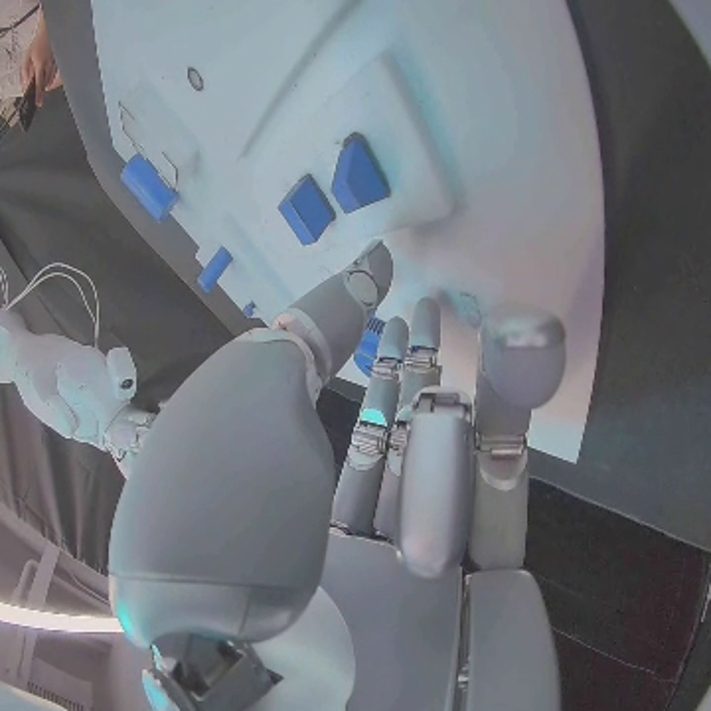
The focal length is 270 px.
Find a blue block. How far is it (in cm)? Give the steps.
Location: (360, 180)
Endpoints: (341, 151), (368, 204)
Size in the image = sqrt((368 - 341)**2 + (204 - 151)**2) = 59 px
Physical size ~ 1.9 cm
Distance = focal length * physical size / size in the image = 270 * 1.9 / 59 = 8.7 cm
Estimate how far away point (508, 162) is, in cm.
6.2
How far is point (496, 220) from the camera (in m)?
0.080
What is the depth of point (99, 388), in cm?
28.2
